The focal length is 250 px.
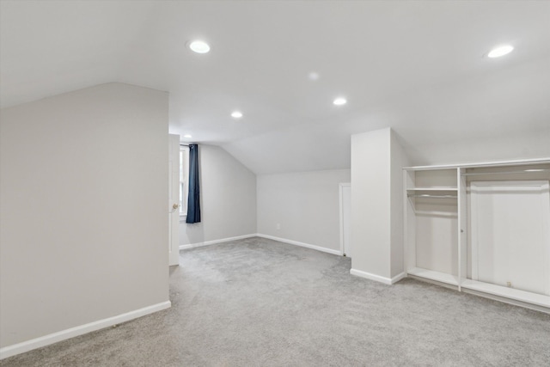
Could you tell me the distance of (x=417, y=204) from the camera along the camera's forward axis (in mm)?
3771

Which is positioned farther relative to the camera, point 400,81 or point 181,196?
point 181,196

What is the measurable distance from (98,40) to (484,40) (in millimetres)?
2564

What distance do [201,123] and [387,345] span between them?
141 inches

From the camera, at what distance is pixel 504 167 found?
301 cm

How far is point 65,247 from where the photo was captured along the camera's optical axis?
2.18 metres

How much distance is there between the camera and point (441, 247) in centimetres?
352

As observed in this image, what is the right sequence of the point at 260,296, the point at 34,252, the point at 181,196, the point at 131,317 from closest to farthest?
the point at 34,252, the point at 131,317, the point at 260,296, the point at 181,196

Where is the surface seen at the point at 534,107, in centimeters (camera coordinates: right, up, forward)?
(249, 74, 244)

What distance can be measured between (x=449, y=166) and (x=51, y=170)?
4.18 meters

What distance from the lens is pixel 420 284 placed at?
330 cm

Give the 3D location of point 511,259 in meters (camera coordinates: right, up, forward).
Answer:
(2.74, -0.89, 2.94)

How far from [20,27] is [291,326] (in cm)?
269

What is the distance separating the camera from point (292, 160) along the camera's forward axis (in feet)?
16.9

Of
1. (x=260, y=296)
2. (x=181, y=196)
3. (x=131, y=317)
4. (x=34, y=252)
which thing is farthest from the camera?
(x=181, y=196)

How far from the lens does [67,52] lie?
160 centimetres

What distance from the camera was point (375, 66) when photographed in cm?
211

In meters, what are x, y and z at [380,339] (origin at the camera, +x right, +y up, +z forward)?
(0.88, -1.30, 2.12)

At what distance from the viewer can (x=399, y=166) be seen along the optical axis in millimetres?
3496

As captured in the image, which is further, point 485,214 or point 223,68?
point 485,214

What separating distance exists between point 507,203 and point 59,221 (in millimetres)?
4634

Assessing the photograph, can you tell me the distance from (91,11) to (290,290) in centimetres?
309
